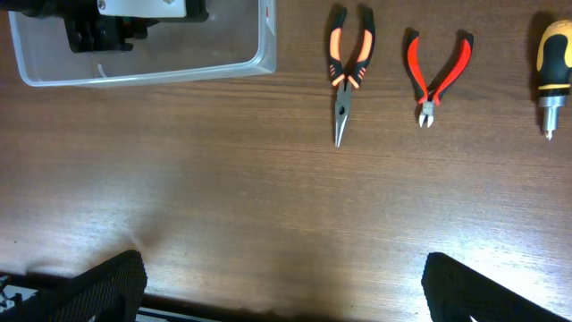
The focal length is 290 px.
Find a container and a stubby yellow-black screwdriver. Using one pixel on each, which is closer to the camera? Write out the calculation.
Container: pixel (223, 47), depth ≈ 39.8 cm
Stubby yellow-black screwdriver: pixel (555, 49), depth ≈ 29.4 cm
Compare the depths: 29.4 < 39.8
Closer to the camera: stubby yellow-black screwdriver
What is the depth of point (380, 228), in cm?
37.6
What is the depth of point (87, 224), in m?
0.48
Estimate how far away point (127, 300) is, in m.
0.09
